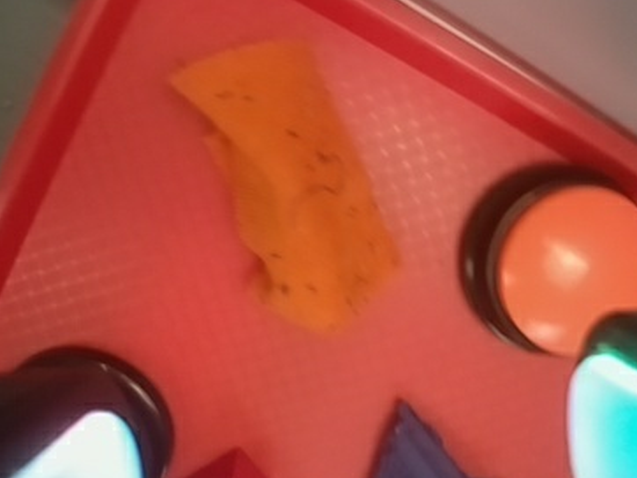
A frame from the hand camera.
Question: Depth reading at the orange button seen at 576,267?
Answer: about 23.8 centimetres

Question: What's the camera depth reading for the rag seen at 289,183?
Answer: about 20.3 centimetres

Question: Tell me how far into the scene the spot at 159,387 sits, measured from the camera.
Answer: about 27.2 centimetres

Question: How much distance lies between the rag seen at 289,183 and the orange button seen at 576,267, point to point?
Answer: about 12.7 centimetres

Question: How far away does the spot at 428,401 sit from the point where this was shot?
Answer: about 27.9 centimetres

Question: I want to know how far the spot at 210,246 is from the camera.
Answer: about 26.0 centimetres

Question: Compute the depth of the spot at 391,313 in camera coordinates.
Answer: about 27.0 centimetres

